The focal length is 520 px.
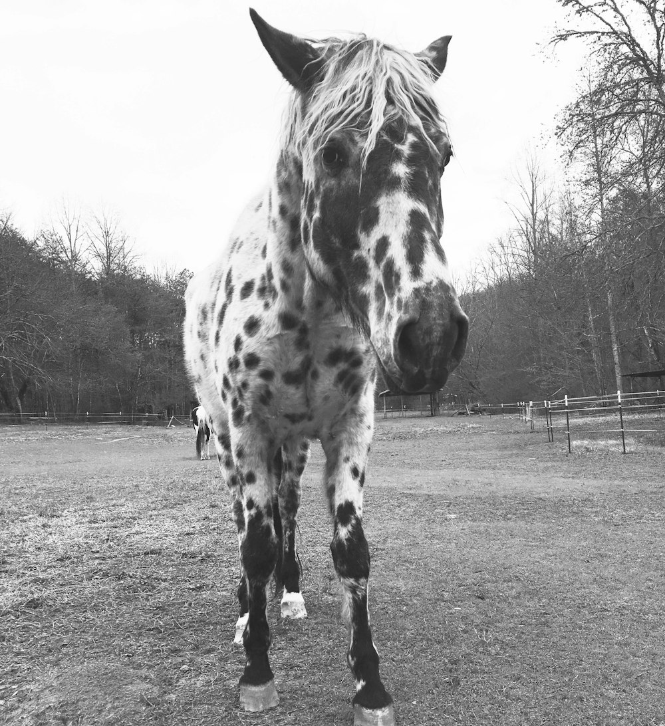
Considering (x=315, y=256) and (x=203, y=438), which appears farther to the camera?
(x=203, y=438)

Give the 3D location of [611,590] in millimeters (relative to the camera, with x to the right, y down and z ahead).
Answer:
(1953, 1590, 3668)

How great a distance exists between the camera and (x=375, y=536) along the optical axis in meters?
5.47

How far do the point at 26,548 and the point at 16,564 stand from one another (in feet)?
1.81

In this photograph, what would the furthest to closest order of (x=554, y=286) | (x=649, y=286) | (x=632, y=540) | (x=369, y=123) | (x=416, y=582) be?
(x=554, y=286) > (x=649, y=286) > (x=632, y=540) > (x=416, y=582) > (x=369, y=123)

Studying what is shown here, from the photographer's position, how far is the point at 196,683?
2.57 m

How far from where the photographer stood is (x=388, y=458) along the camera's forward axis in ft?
48.4

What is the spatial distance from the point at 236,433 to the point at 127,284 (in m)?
46.2

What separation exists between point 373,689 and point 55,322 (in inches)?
1386

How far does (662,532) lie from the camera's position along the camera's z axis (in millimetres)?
5324

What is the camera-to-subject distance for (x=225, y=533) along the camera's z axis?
222 inches

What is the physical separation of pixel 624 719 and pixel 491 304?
43441 mm

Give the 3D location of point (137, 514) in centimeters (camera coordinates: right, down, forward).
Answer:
(-249, 194, 671)

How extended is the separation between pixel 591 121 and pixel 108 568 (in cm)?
1519

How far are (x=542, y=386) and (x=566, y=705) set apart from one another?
3474 centimetres

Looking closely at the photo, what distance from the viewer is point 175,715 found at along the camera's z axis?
2.29 metres

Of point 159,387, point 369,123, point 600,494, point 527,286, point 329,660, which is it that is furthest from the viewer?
point 159,387

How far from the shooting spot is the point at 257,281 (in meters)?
2.79

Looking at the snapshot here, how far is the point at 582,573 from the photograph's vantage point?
4.05 meters

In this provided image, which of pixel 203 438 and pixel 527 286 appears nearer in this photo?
pixel 203 438

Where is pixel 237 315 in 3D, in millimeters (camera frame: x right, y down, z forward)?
(-501, -250, 2750)

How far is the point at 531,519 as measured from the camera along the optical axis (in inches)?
240
